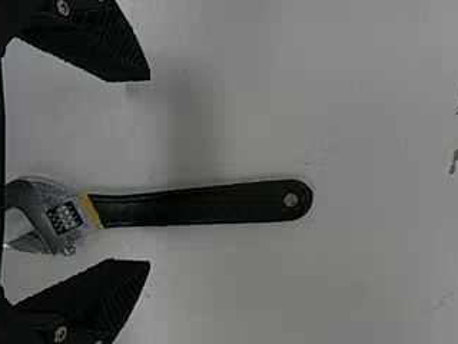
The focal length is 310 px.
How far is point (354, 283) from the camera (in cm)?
20.3
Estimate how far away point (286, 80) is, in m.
0.18
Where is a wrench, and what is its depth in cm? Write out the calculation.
Position in the image: (65, 212)
Edge pixels: (26, 216), (298, 219)
Span in the image = √((298 − 26)² + (219 − 216)²) = 272 px
Real span ≈ 16.1 cm
Depth = focal length × real span / span in the image = 310 × 16.1 / 272 = 18.3 cm
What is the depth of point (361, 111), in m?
0.19
